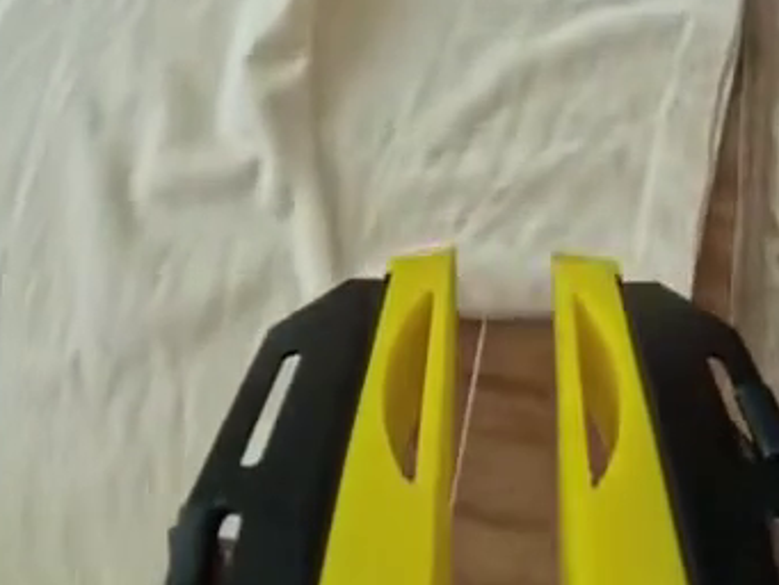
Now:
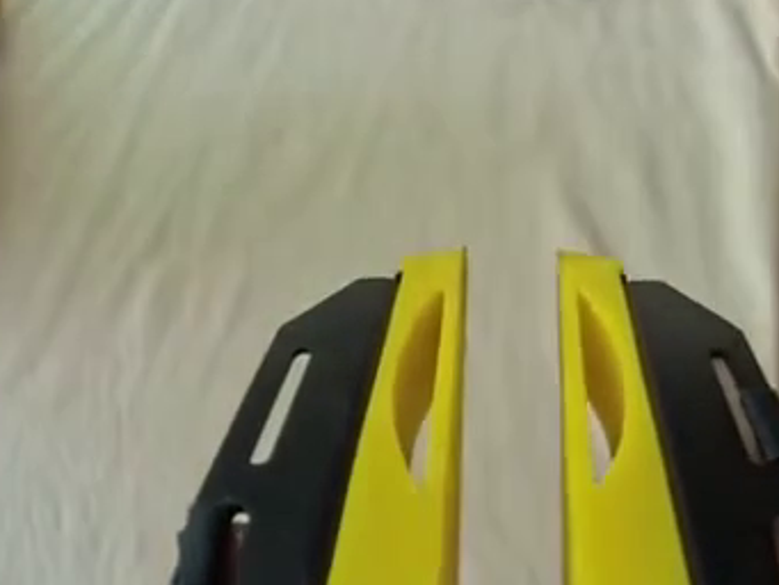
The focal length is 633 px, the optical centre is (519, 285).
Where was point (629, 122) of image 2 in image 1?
[149, 553]
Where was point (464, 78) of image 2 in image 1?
[6, 481]
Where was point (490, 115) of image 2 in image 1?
[26, 527]
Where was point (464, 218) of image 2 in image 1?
out of view
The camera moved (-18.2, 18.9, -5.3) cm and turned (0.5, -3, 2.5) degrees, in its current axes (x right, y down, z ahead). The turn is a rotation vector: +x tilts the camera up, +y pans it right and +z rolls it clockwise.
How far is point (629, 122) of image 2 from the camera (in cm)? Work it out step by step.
Same point in image 1: (149, 553)
Lens distortion: too large to triangulate
Estimated depth ≈ 27.6 cm
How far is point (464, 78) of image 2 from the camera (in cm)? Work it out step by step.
Same point in image 1: (6, 481)
Lens distortion: too large to triangulate
Estimated depth ≈ 27.6 cm
